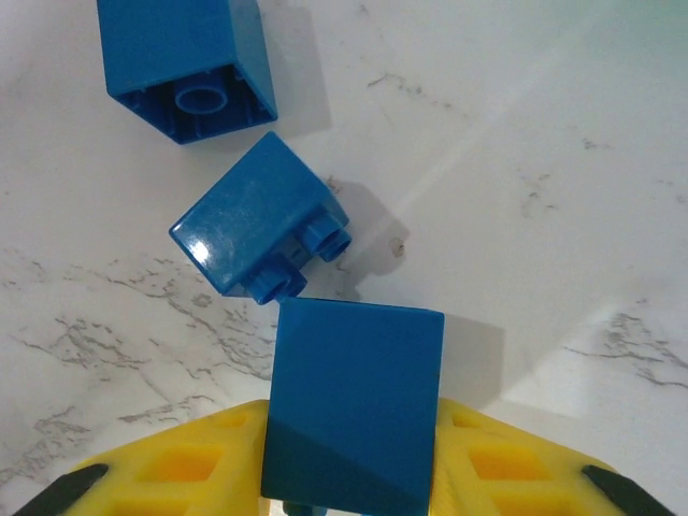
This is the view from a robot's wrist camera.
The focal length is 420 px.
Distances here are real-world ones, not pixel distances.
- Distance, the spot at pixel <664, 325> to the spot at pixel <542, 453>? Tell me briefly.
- The distance is about 60 mm.
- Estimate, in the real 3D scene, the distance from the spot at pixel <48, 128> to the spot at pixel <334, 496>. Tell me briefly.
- roughly 139 mm
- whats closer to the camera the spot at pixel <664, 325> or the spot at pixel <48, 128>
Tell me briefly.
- Looks like the spot at pixel <664, 325>.
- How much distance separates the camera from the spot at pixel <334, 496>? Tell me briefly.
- 76 mm from the camera.
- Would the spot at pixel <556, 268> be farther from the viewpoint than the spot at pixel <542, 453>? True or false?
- True.
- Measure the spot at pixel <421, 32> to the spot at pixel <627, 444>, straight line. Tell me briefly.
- About 119 mm, straight-line.
